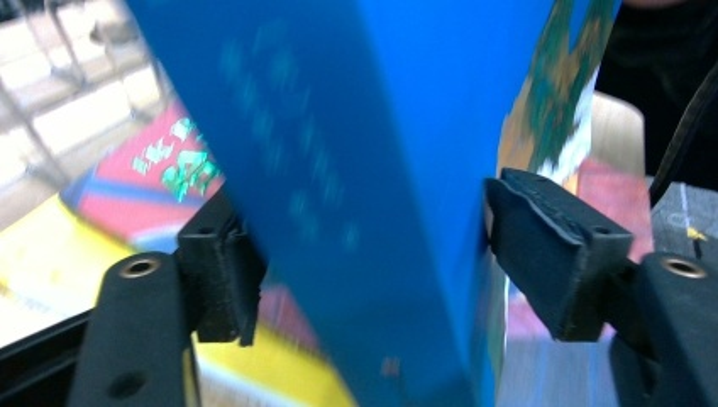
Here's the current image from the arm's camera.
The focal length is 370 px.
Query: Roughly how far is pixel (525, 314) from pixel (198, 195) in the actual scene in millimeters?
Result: 191mm
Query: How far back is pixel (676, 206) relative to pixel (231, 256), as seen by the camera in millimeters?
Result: 1154mm
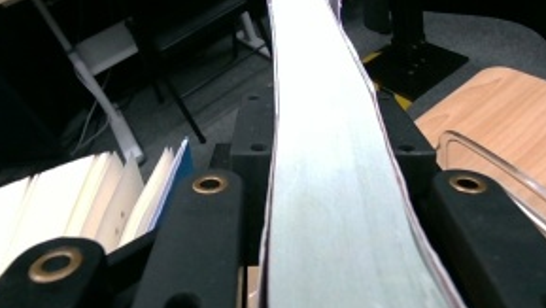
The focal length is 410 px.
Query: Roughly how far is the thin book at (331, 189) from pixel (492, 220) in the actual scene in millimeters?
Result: 27mm
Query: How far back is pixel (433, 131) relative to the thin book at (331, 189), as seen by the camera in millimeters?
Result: 362mm
